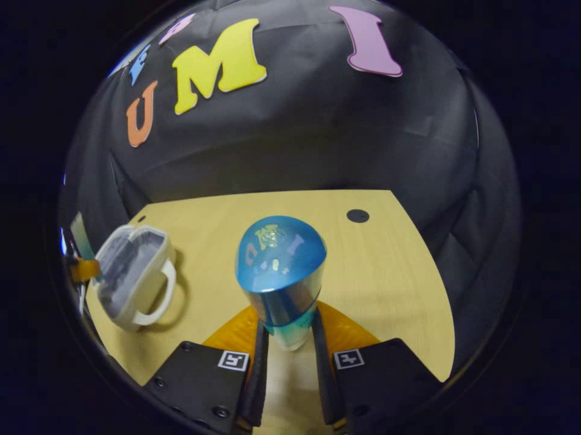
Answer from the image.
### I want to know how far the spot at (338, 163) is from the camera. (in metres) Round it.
0.59 metres

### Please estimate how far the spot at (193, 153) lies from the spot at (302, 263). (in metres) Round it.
0.72 metres

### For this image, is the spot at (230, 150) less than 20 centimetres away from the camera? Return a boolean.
false

